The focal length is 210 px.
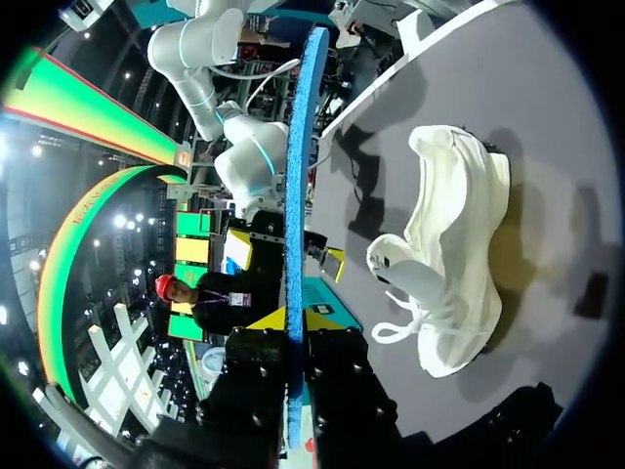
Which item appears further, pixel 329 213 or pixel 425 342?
pixel 329 213

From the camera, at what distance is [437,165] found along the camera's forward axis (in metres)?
0.19

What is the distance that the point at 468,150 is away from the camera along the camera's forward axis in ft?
0.44

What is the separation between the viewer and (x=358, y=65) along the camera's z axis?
194.8 centimetres

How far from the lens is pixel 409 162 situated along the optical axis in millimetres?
334

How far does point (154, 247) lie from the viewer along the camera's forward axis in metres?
5.65

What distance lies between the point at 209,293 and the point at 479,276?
4.798ft

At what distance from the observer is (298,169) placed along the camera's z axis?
0.07 meters

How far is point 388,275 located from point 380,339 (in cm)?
10.1

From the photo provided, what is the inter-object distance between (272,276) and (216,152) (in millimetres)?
2192

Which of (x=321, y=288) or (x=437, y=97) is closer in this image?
(x=437, y=97)

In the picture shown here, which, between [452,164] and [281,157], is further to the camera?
[281,157]

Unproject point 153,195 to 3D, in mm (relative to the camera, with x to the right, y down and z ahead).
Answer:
(-4947, -1232, 5357)

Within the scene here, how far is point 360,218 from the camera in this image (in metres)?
0.52

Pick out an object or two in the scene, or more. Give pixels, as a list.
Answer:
- insole (293, 196)

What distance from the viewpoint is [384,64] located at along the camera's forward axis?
1.32 m

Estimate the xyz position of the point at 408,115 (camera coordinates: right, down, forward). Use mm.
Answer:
(205, -233, 324)

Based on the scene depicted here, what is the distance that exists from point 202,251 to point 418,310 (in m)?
7.03
